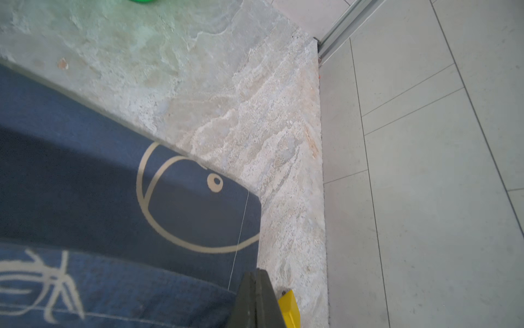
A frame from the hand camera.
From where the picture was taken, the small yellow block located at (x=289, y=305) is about 8 inches away.
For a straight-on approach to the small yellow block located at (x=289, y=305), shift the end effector 1 inch to the right and 5 inches down.
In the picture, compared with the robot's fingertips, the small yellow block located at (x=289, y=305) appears lower.
